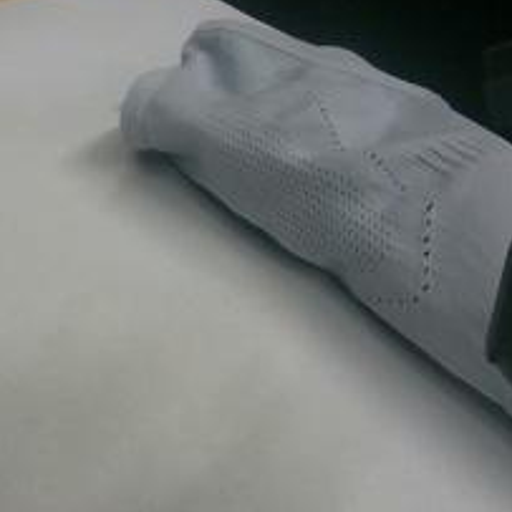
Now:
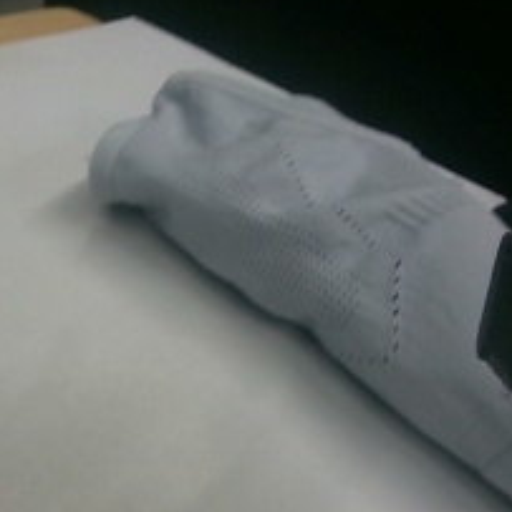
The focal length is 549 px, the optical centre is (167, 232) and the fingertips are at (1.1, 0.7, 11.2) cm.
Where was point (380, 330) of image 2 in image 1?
[410, 272]
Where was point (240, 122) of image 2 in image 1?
[271, 70]
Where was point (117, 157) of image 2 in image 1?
[148, 105]
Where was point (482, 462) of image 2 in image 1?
[507, 399]
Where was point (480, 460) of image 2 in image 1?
[504, 397]
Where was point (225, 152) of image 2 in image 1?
[257, 99]
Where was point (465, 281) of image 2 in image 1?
[497, 223]
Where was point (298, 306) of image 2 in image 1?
[328, 250]
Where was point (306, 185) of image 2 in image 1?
[338, 131]
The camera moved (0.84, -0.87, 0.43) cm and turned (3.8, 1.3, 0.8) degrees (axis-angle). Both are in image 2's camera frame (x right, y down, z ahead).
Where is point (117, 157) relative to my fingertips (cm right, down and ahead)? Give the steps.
Match in image 1: (148, 105)
Lens distortion: small
Without the rotation = (148, 105) rotated by (-3.8, -1.3, -0.8) degrees = (134, 143)
Disparity in x = 134 − 117 = 17 px
Pixels from centre = 134 − 167 = -33 px
Depth = (focal length × move right − pixels from centre × move ahead) / disparity = (549 × 0.84 − (-33) × 0.43) / 17 = (461.16 − (-14.19)) / 17 = 475.35 / 17 = 28.0 cm
Right of the camera = (x − centre x) × depth / focal length = (117 − 167) × 28.0 / 549 = -2.6 cm
Down from the camera = (y − centre y) × depth / focal length = (157 − 232) × 28.0 / 549 = -3.8 cm
Offset = (right, down, depth) − fingertips = (-2.6, -3.8, 28.0) − (1.1, 0.7, 11.2) = (-3.7, -4.5, 16.8) cm
Between the fingers? no
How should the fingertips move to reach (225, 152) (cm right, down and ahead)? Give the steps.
Match in image 1: (257, 99)
Lens distortion: small
Without the rotation = (257, 99) rotated by (-3.8, -1.3, -0.8) degrees = (242, 136)
Disparity in x = 242 − 225 = 17 px
Pixels from centre = 242 − 167 = 75 px
Depth = (focal length × move right − pixels from centre × move ahead) / disparity = (549 × 0.84 − 75 × 0.43) / 17 = (461.16 − 32.25) / 17 = 428.91 / 17 = 25.2 cm
Right of the camera = (x − centre x) × depth / focal length = (225 − 167) × 25.2 / 549 = 2.7 cm
Down from the camera = (y − centre y) × depth / focal length = (152 − 232) × 25.2 / 549 = -3.7 cm
Offset = (right, down, depth) − fingertips = (2.7, -3.7, 25.2) − (1.1, 0.7, 11.2) = (1.6, -4.4, 14.0) cm
Between the fingers? no
